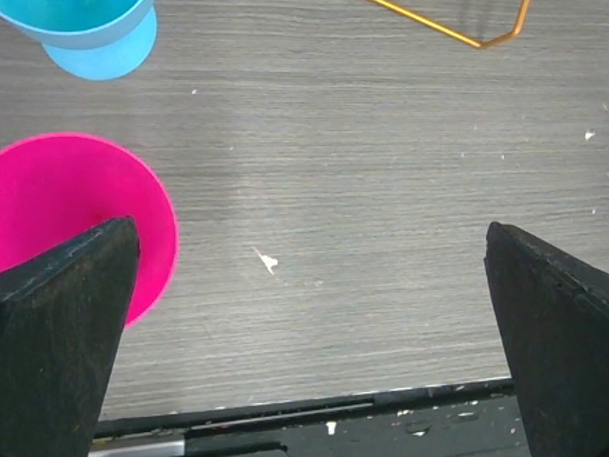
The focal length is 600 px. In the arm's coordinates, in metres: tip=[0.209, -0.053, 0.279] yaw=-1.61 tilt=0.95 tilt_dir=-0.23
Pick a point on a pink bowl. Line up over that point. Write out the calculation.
Pink bowl: at (69, 162)
Going straight down, the gripper lands at: (213, 206)
Gap right in the image ≈ -0.074 m
Gap up in the image ≈ 0.022 m
Image right, in the arm's axes = (cos(yaw), sin(yaw)) = (cos(-1.61), sin(-1.61)) = (-0.039, -0.999)
Image up, in the arm's axes = (-sin(yaw), cos(yaw)) = (0.999, -0.039)
Move = gap right · image right + gap up · image up = -0.074 · (-0.039, -0.999) + 0.022 · (0.999, -0.039) = (0.025, 0.073) m
New position = tip + move = (0.209, -0.053) + (0.025, 0.073) = (0.234, 0.020) m
Distance to move = √(0.025² + 0.073²) = 0.077 m
Lined up before the move (within 0.02 m)? 0.077 ≥ 0.02, so no
